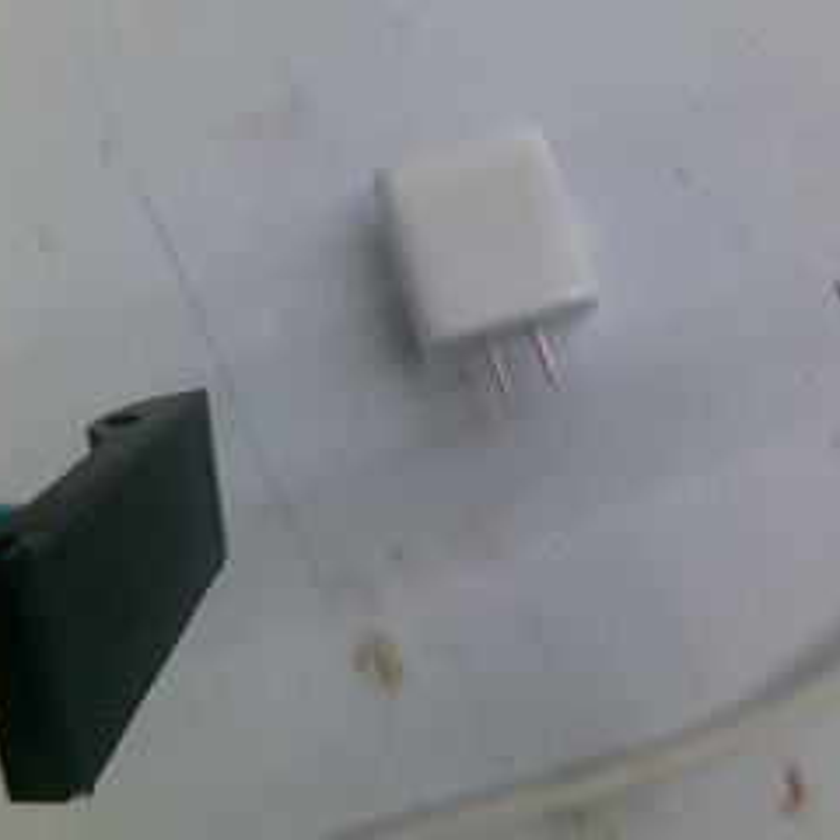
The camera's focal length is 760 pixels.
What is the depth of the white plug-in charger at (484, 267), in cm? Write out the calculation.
Physical size ≈ 4.5 cm
Endpoints: (403, 291), (578, 241)
Size in pixels = √((578 − 403)² + (291 − 241)²) = 182 px
Depth = focal length × physical size ÷ size in pixels = 760 × 4.5 ÷ 182 = 18.8 cm
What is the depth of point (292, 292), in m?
0.214
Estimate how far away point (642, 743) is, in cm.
19.8
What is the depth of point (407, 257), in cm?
18.9
